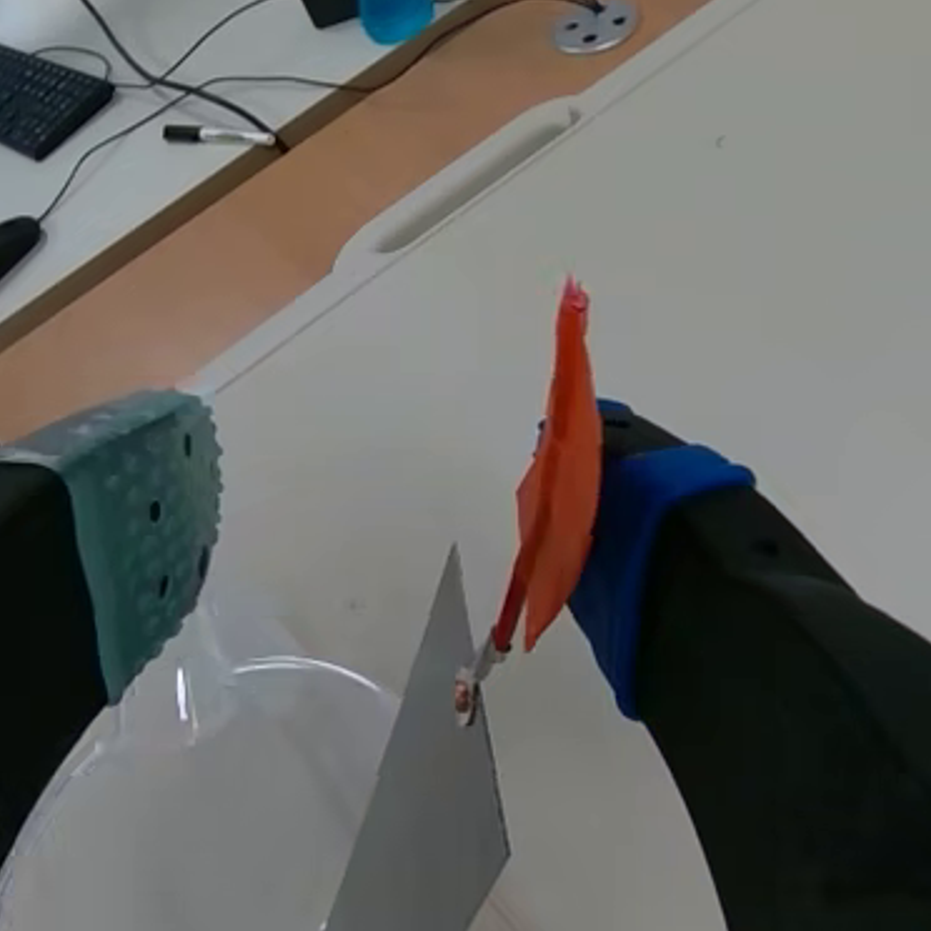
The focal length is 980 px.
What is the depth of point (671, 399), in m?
0.306
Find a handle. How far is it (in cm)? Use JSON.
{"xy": [536, 128], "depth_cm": 41.8}
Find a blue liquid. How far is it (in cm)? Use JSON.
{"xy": [396, 3], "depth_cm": 88.7}
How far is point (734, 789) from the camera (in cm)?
7.6
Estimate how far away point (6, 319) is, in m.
0.823
